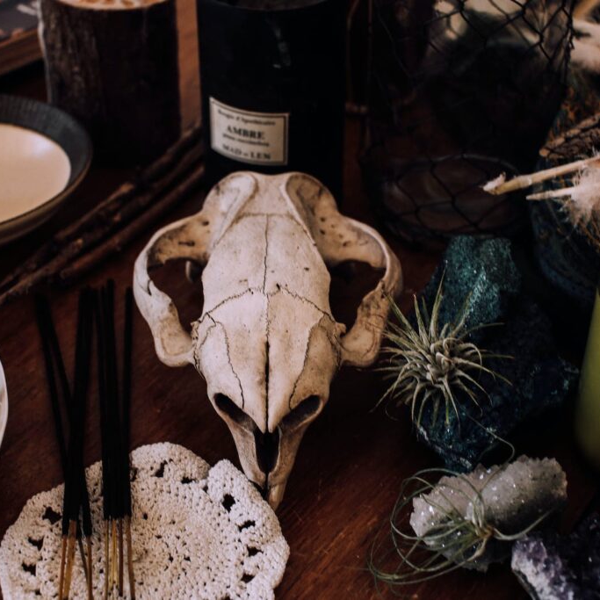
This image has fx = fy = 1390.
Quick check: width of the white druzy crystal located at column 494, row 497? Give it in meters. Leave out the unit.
0.043
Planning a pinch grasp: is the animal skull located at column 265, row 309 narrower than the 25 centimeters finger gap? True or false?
True.
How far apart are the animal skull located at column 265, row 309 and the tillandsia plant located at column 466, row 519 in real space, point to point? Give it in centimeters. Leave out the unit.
13.4
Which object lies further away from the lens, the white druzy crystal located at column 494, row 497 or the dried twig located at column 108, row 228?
dried twig
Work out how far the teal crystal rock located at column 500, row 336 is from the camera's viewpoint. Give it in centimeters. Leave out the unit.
67.5
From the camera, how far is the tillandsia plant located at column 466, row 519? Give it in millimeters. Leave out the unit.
626
